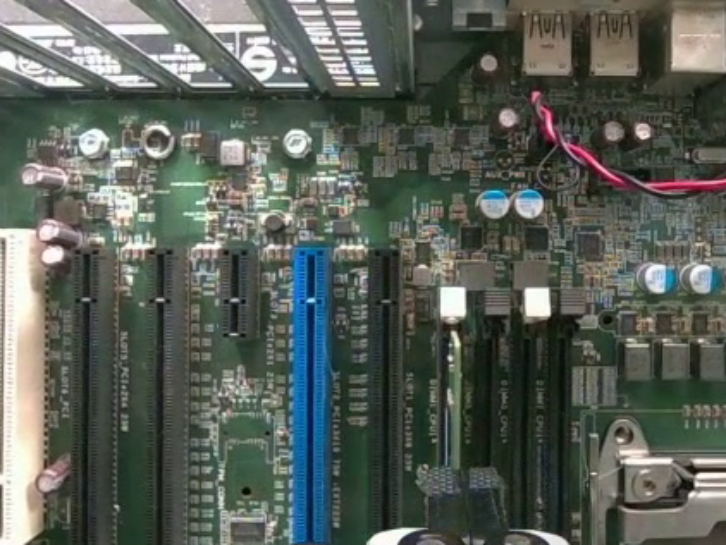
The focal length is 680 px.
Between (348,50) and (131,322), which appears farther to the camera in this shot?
(131,322)

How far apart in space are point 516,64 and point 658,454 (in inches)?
4.70

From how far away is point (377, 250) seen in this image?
0.187 m

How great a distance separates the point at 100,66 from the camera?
172 millimetres

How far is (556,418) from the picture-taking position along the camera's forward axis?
0.626 ft

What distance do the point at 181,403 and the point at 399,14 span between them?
0.126 m

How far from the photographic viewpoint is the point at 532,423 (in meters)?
0.192

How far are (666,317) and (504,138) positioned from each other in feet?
0.228

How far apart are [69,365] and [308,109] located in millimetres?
101

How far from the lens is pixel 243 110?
0.650 feet

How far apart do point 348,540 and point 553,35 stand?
0.502 ft

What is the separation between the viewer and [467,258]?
0.636 feet

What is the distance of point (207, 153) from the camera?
19.9 centimetres

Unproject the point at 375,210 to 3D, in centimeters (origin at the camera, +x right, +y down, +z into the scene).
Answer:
(0.4, -1.8, 19.6)

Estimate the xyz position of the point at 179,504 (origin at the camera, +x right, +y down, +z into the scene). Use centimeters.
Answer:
(-5.1, 6.5, 19.9)

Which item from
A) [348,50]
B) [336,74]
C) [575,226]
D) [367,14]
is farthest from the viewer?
[575,226]

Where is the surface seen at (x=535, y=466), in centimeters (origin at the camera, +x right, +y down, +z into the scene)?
(4.9, 5.5, 19.2)

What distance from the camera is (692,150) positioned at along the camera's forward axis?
18.6cm

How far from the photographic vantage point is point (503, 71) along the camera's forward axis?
18.9 centimetres

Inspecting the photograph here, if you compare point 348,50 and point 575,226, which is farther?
point 575,226

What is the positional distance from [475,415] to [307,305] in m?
0.057

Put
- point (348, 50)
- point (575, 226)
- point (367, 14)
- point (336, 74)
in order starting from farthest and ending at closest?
point (575, 226), point (336, 74), point (348, 50), point (367, 14)
